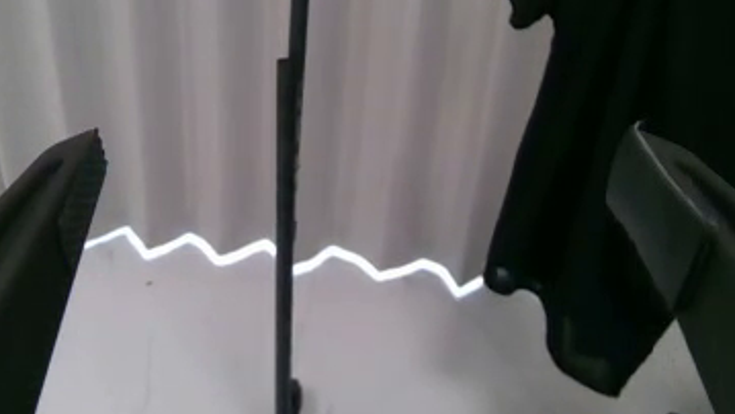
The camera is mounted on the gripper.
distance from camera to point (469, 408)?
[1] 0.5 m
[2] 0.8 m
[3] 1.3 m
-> [3] 1.3 m
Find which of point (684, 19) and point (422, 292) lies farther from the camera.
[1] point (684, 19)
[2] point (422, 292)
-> [2] point (422, 292)
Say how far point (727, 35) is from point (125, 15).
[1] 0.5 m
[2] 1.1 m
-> [2] 1.1 m
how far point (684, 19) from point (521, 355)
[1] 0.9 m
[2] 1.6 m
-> [1] 0.9 m
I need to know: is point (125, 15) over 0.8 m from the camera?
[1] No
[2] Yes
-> [2] Yes
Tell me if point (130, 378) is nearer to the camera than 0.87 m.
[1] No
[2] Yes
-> [1] No
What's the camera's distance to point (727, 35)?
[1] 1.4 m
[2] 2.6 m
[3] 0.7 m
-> [3] 0.7 m
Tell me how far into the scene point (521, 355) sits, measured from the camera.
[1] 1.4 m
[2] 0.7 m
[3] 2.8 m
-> [1] 1.4 m
